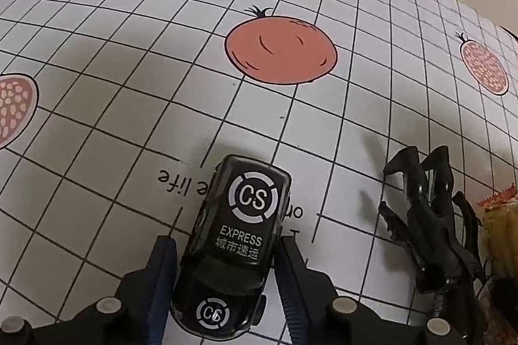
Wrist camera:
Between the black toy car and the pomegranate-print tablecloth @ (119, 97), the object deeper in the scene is the pomegranate-print tablecloth.
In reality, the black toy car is 2.8 centimetres wide.
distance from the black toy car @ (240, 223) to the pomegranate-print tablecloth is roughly 9.8 centimetres
